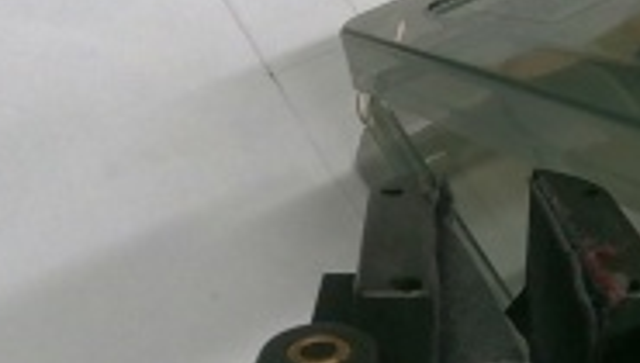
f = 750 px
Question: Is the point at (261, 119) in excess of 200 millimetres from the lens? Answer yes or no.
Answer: Yes

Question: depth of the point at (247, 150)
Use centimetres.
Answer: 23.5 centimetres

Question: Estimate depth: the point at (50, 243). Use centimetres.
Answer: 19.2 centimetres

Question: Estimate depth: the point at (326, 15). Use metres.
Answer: 0.284 metres

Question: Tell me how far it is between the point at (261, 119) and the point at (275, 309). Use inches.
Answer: 2.6 inches

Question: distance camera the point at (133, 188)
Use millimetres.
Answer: 211 millimetres

